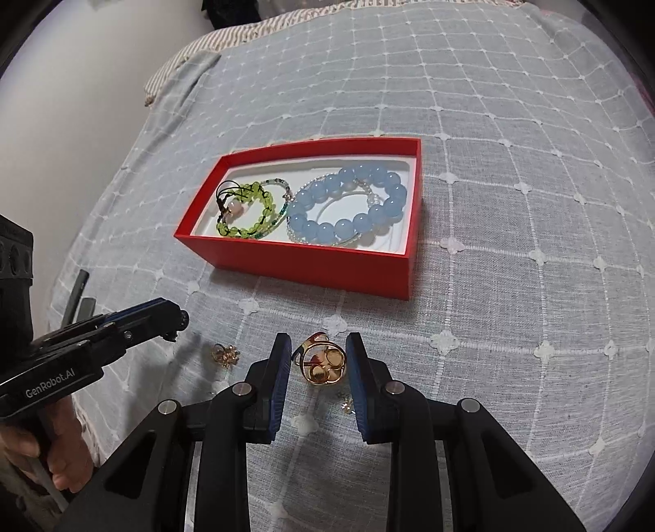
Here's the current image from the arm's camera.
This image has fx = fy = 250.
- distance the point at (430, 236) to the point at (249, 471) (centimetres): 21.8
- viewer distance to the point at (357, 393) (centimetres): 8.4
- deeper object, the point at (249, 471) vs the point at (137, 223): point at (137, 223)
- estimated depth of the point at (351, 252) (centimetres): 12.5
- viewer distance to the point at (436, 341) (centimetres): 14.1
